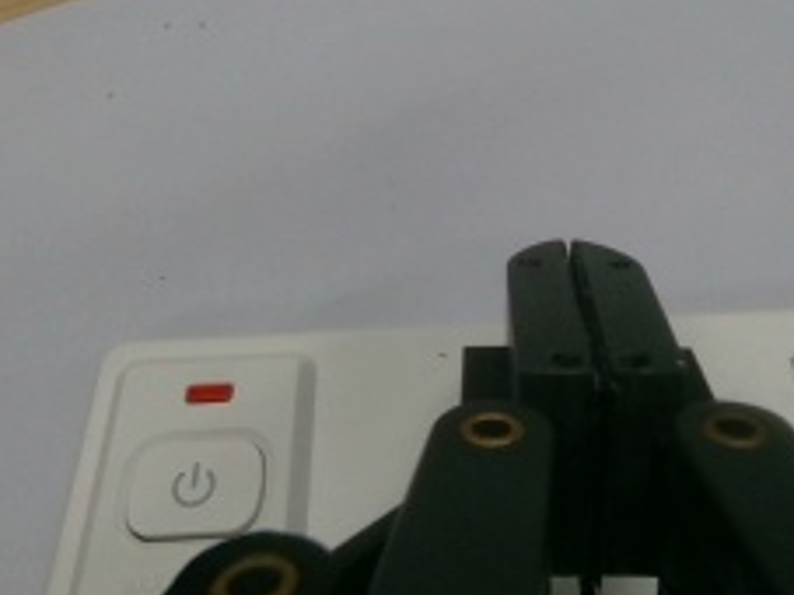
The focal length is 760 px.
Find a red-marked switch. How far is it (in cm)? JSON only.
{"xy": [204, 393], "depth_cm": 10.9}
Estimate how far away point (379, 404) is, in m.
0.11
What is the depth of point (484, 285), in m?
0.15
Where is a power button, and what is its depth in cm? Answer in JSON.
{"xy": [197, 470], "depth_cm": 10.3}
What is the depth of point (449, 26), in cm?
19.5
